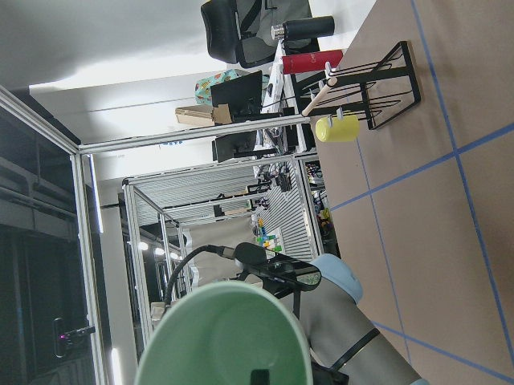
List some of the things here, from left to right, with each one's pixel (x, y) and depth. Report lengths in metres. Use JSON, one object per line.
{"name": "black office chair", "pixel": [232, 26], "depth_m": 2.391}
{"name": "black monitor", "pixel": [242, 95], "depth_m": 2.327}
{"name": "red cylindrical container", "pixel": [298, 63], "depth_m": 1.329}
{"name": "black bottle", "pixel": [309, 28], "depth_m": 1.374}
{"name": "black metal rack", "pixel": [380, 91], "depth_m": 0.900}

